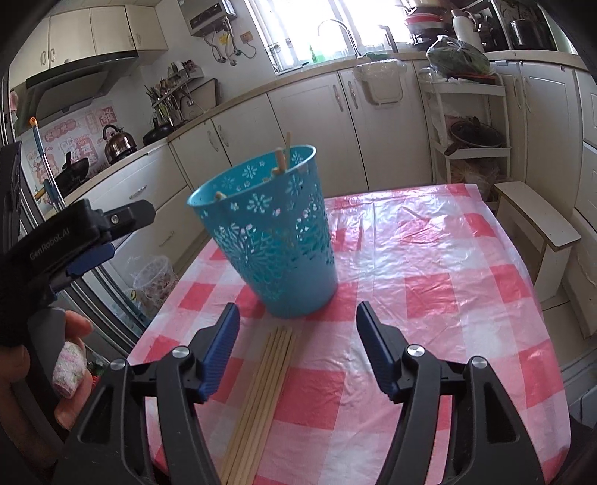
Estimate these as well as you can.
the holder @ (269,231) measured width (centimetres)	10.4
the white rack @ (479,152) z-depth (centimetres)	64.0
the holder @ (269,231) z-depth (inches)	6.9
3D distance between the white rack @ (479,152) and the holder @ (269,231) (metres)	0.954
